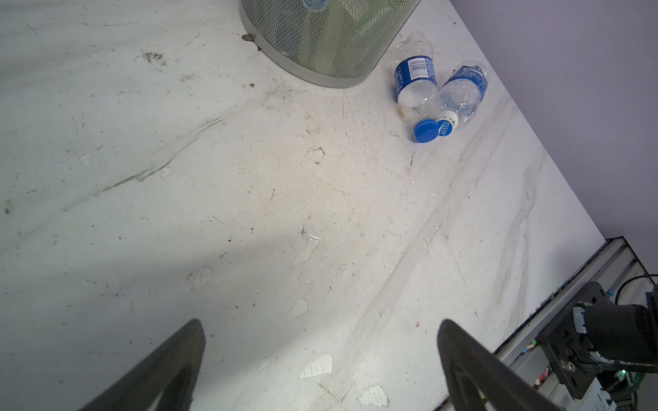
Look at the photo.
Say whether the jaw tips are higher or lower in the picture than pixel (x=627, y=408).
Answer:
Higher.
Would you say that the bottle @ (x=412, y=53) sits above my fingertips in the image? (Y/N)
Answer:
Y.
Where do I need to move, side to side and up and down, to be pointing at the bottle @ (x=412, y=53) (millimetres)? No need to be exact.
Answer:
Right by 138 millimetres; up by 119 millimetres.
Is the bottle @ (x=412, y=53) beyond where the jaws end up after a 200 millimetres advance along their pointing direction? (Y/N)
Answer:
Y.
